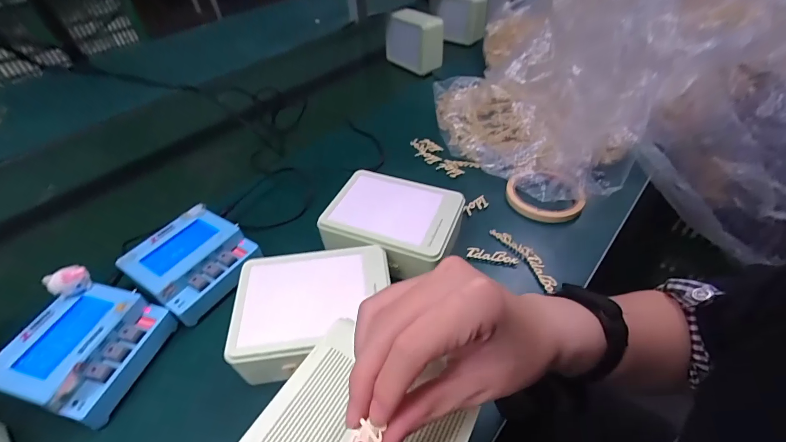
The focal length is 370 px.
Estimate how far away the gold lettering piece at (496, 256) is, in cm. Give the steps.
Edges: (466, 253), (519, 261)
Physical size ≈ 6.0 cm
Size in the image = √((519 − 466)² + (261 − 253)²) = 54 px
Depth = focal length × physical size / size in the image = 370 × 6.0 / 54 = 41.1 cm
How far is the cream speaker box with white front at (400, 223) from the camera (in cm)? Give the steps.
Edges: (324, 210), (455, 241)
Physical size ≈ 15.3 cm
Size in the image = √((455 − 324)² + (241 − 210)²) = 135 px
Depth = focal length × physical size / size in the image = 370 × 15.3 / 135 = 41.9 cm
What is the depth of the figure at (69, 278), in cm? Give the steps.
Edges: (48, 291), (88, 271)
Physical size ≈ 4.2 cm
Size in the image = √((88 − 48)² + (291 − 271)²) = 45 px
Depth = focal length × physical size / size in the image = 370 × 4.2 / 45 = 34.5 cm
